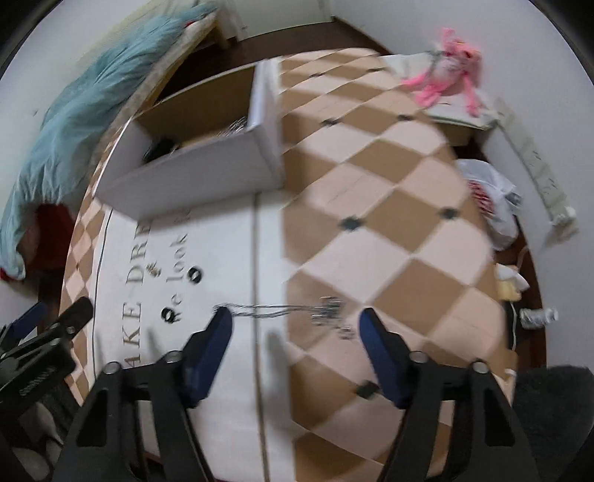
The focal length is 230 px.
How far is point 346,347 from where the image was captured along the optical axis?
139 millimetres

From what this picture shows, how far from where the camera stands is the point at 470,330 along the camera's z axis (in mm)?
121

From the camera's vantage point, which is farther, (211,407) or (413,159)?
(413,159)

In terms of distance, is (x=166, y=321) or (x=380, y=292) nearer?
(x=380, y=292)

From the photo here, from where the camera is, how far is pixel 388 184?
0.171 meters

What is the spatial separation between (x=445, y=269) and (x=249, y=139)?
0.162m

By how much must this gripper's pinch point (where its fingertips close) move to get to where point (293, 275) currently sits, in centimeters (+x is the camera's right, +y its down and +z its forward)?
(-0.2, -2.0, 3.4)

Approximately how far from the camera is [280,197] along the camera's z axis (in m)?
0.187

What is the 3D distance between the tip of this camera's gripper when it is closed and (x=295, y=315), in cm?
2.5

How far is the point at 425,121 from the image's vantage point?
18.6cm

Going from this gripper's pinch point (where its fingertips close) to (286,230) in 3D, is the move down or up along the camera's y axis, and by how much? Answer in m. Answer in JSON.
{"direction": "up", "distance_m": 0.053}

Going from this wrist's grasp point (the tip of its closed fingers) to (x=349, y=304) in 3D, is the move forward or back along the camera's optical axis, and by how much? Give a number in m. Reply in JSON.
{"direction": "forward", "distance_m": 0.019}

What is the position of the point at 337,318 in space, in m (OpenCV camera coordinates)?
(0.028, 0.044, 0.147)

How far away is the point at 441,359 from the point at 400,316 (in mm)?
46

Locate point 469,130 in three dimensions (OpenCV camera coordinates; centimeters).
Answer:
(56.6, -39.6, 50.1)

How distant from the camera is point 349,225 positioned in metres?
0.166

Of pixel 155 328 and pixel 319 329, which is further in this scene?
pixel 155 328

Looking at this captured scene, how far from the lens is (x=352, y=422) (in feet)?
0.393

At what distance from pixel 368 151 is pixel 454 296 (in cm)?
14.2

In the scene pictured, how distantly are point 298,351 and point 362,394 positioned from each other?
5.4 centimetres

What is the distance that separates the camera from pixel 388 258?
0.152 meters

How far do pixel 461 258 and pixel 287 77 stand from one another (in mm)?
312

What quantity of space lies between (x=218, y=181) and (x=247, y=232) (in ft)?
0.159

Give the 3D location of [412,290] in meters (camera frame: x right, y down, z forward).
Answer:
(0.081, 0.026, 0.141)

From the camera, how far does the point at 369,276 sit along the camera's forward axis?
0.497 feet
